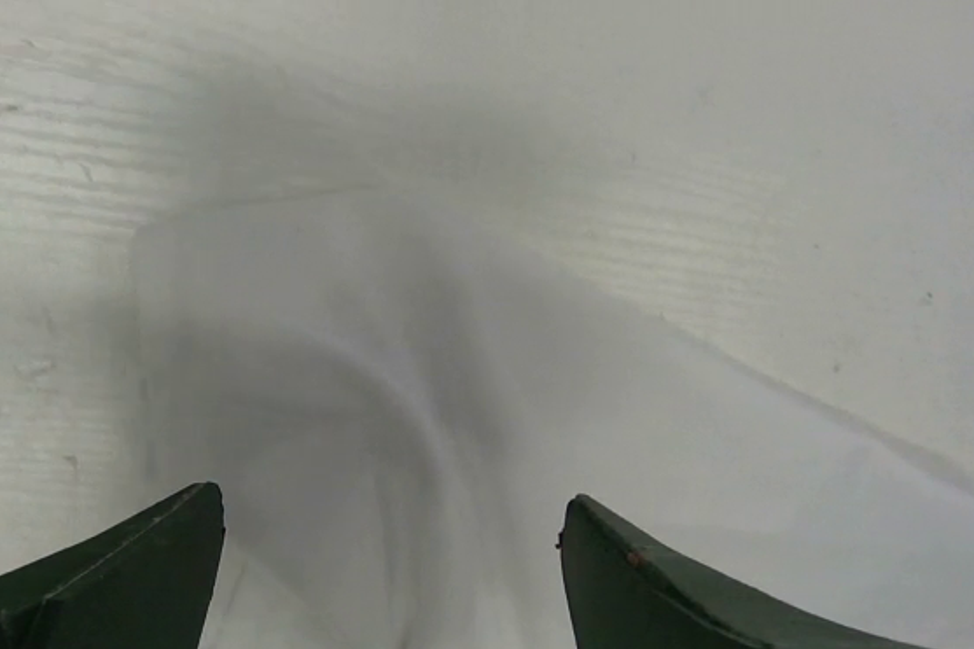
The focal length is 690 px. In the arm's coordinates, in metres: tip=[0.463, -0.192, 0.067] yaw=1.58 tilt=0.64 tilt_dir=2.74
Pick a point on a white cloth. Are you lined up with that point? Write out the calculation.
White cloth: at (399, 392)
Where the gripper would land if lowered straight down: (349, 438)
Error right in the picture ≈ 0.014 m
Error up in the picture ≈ 0.013 m
Picture right, in the arm's axes = (cos(yaw), sin(yaw)) = (cos(1.58), sin(1.58)) = (-0.009, 1.000)
Picture up, in the arm's axes = (-sin(yaw), cos(yaw)) = (-1.000, -0.009)
Move = error right × picture right + error up × picture up = 0.014 × (-0.009, 1.000) + 0.013 × (-1.000, -0.009) = (-0.013, 0.014) m
Target = tip + move = (0.463, -0.192) + (-0.013, 0.014) = (0.450, -0.178) m
Distance to move = √((-0.013)² + 0.014²) = 0.019 m
Lined up (within 0.02 m)? 0.019 < 0.02, so yes
